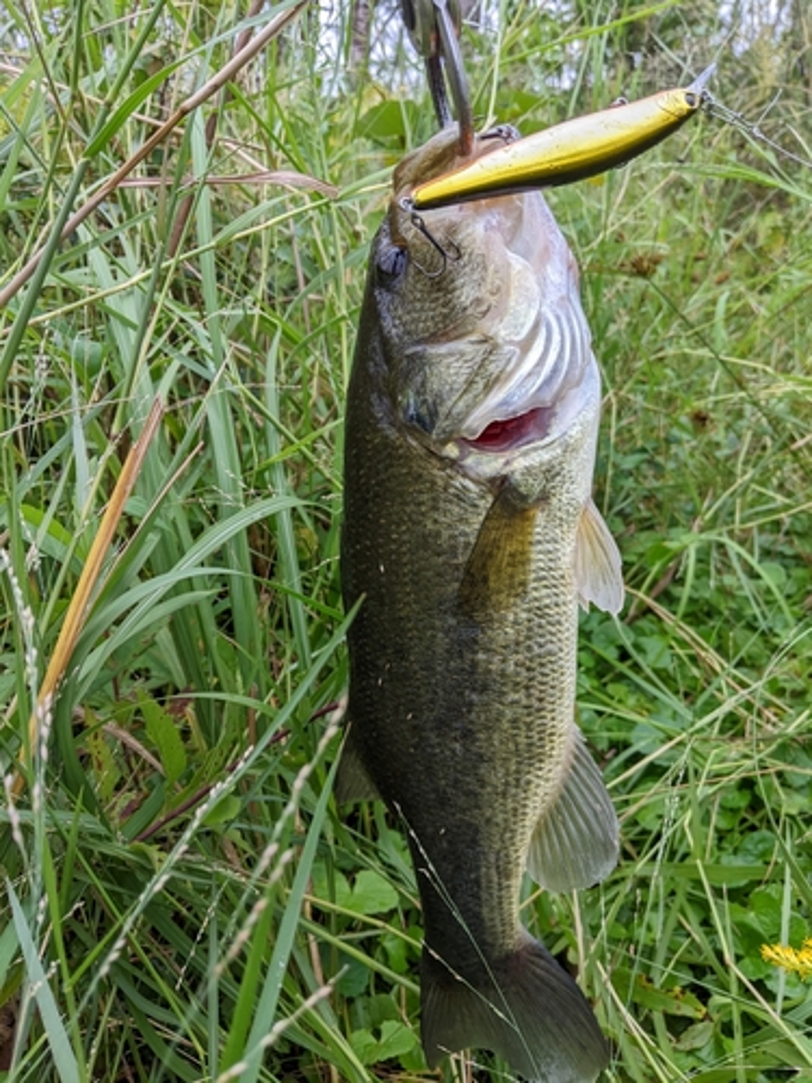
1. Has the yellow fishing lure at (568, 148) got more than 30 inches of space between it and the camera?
No.
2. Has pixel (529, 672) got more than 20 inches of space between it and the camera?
Yes.
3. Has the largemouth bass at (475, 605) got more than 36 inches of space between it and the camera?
No.
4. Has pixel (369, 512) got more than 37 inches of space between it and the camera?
No.
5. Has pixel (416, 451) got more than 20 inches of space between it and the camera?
Yes.
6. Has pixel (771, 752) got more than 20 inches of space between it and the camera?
Yes.
